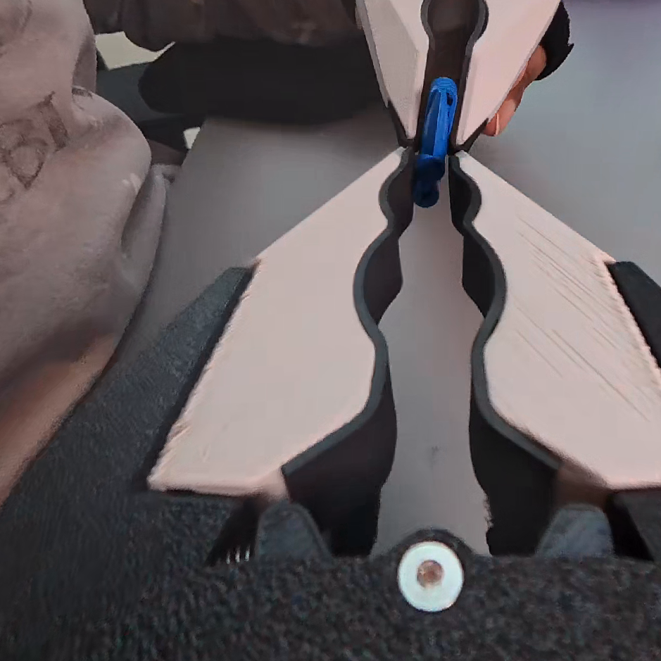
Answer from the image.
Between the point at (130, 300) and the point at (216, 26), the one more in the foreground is the point at (130, 300).
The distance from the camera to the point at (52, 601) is 6.6cm.
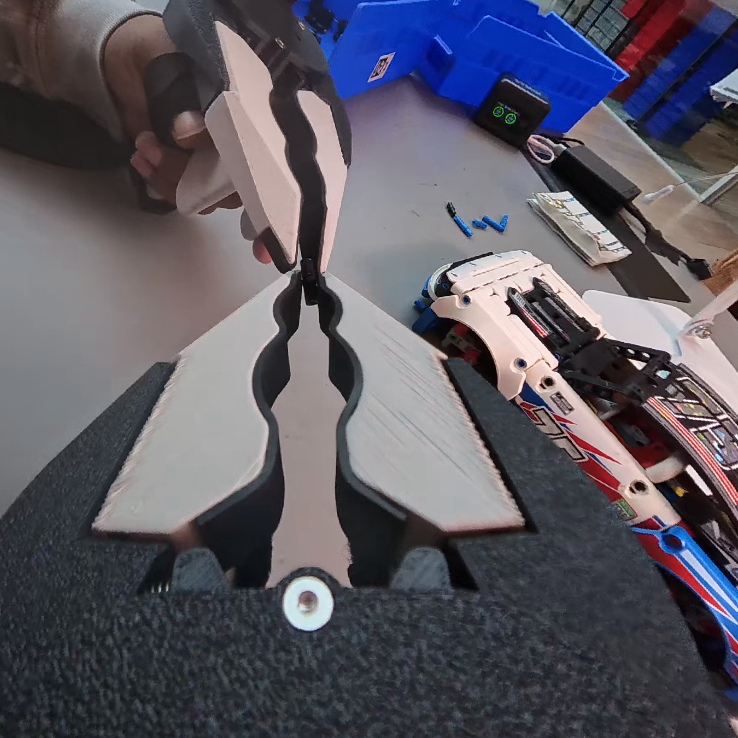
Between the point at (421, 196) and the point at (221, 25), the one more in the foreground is the point at (221, 25).
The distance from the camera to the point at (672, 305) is 49.8cm.
